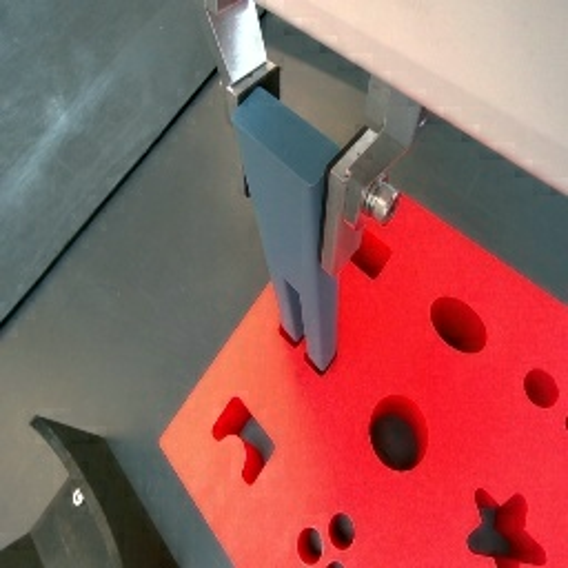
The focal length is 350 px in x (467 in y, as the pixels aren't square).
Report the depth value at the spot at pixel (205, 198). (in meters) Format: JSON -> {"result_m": 0.37}
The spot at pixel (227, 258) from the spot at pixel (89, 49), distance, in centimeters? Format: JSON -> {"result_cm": 25}
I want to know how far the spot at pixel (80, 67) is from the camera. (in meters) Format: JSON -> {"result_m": 0.39}
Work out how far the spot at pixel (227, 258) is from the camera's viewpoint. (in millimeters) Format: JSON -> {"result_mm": 339}
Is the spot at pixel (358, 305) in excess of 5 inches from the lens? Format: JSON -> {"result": true}
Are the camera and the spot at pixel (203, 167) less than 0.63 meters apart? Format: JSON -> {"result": true}
